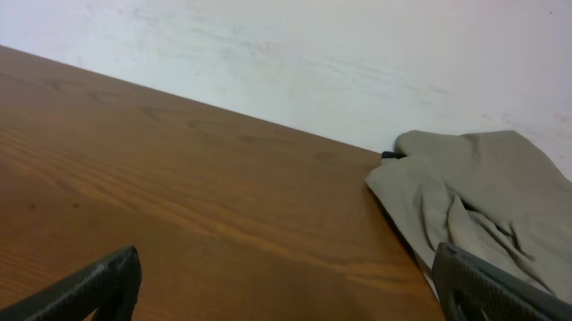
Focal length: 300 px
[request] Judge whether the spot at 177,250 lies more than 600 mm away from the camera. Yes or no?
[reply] no
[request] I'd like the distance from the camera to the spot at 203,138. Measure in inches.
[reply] 19.8
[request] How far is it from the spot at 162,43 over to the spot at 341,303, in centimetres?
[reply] 56.9
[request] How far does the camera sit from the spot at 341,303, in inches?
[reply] 11.4
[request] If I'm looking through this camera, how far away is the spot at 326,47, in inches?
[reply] 21.4
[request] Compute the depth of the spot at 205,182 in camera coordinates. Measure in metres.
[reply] 0.404
